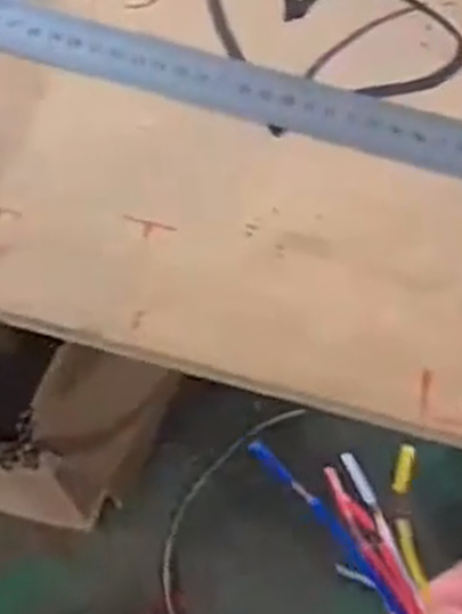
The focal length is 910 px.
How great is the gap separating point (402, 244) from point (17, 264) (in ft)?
0.506

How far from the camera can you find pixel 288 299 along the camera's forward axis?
14.41 inches

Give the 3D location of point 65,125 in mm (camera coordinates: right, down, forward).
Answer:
(-71, -78, 386)

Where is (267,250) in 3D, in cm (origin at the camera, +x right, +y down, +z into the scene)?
(1.5, -2.4, 37.1)

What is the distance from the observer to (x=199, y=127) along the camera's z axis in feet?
1.277

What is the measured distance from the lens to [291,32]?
407 mm

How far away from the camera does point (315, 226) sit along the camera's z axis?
37.5 cm

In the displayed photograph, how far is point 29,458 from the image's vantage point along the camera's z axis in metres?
0.617

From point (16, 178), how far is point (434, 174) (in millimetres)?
176

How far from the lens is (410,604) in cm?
26.7

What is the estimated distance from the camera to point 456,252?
371mm

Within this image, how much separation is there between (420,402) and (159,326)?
0.104 meters

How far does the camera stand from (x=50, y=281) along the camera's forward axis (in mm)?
359

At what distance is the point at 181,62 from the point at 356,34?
0.083 metres

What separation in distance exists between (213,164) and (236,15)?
0.264ft

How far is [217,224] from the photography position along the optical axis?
1.230ft

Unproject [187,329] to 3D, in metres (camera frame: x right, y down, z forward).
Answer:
(-0.017, 0.008, 0.362)

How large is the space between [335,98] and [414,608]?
8.46 inches

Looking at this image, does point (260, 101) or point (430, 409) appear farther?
point (260, 101)
